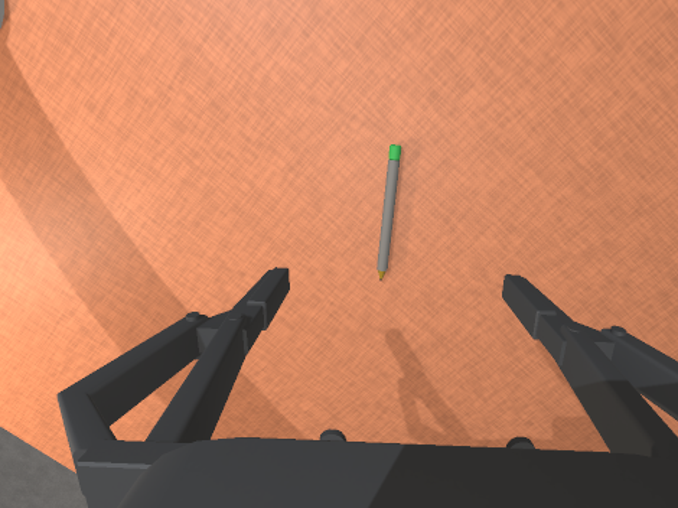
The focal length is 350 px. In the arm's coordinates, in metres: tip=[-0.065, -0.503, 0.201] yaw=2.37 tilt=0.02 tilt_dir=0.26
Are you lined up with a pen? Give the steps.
Pen: pixel (388, 208)
Spot straight below the gripper: (390, 222)
Offset right in the image ~ -0.003 m
Offset up in the image ~ 0.011 m
Image right, in the arm's axes = (cos(yaw), sin(yaw)) = (cos(2.37), sin(2.37)) = (-0.717, 0.697)
Image up, in the arm's axes = (-sin(yaw), cos(yaw)) = (-0.697, -0.717)
Move = offset right * image right + offset up * image up = -0.003 * (-0.717, 0.697) + 0.011 * (-0.697, -0.717) = (-0.006, -0.010) m
New position = tip + move = (-0.065, -0.503) + (-0.006, -0.010) = (-0.071, -0.513) m
Distance to move = sqrt((-0.006)**2 + (-0.010)**2) = 0.012 m
Lined up (within 0.02 m)? 0.012 < 0.02, so yes
